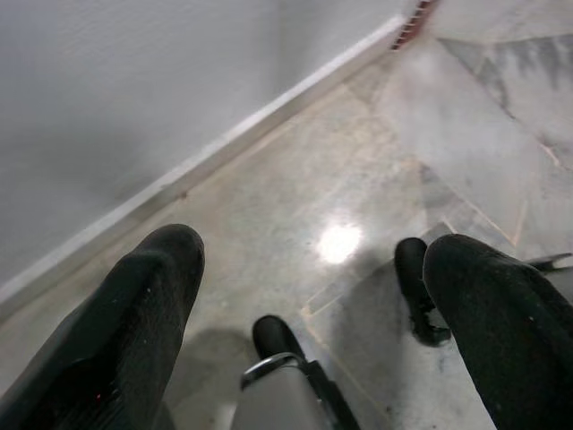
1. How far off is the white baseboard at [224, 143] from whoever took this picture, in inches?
23.5 inches
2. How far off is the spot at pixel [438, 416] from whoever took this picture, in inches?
25.4 inches
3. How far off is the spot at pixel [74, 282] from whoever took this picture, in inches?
24.7 inches
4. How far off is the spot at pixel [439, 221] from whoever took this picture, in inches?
27.3 inches
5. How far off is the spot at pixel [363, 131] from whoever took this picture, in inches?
27.9 inches
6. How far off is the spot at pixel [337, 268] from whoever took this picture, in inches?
26.3 inches
